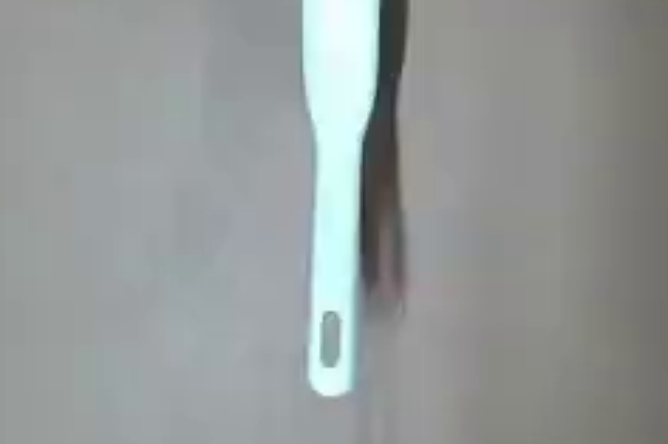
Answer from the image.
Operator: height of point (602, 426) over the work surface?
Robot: 0.000 m
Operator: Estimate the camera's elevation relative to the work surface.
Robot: 0.605 m
